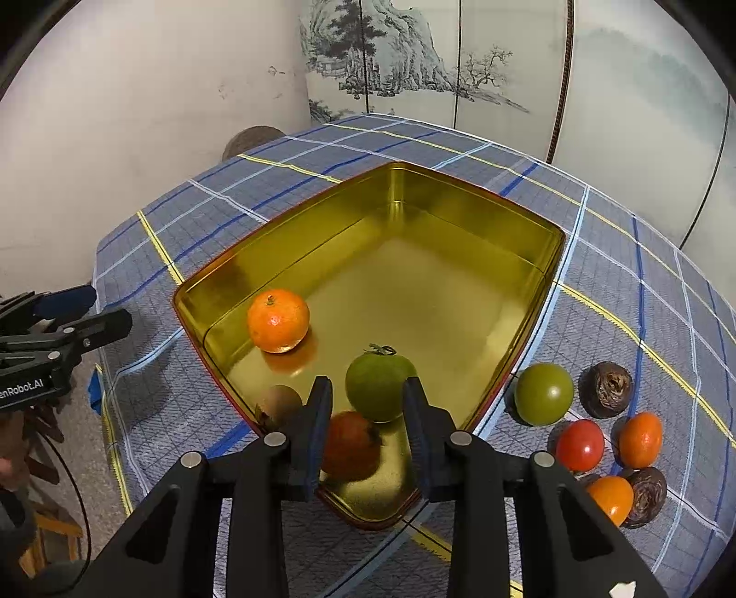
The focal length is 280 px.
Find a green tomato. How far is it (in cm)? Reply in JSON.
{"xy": [380, 388], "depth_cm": 12.8}
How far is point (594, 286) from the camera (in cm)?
20.2
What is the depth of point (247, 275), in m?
0.193
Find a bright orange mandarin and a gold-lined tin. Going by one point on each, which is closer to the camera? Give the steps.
Bright orange mandarin: pixel (277, 320), depth ≈ 15.7 cm
Gold-lined tin: pixel (460, 203), depth ≈ 23.3 cm
Compare the depths: 15.7 < 23.3
Closer to the camera: bright orange mandarin
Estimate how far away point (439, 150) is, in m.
0.396
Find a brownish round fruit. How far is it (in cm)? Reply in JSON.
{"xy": [282, 401], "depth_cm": 13.3}
